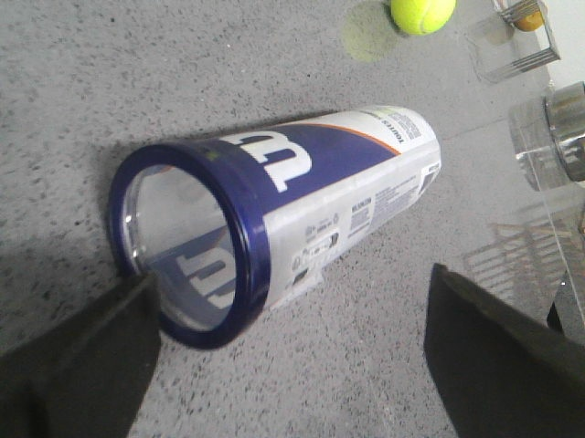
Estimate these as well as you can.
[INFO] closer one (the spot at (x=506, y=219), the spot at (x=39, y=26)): spot at (x=39, y=26)
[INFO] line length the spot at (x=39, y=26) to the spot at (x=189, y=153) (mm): 96
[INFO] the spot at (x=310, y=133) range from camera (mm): 209
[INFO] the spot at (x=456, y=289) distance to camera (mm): 94
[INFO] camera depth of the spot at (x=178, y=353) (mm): 198
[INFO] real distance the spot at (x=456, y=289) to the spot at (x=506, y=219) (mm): 590
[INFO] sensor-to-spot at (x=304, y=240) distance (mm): 174
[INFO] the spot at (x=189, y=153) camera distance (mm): 154
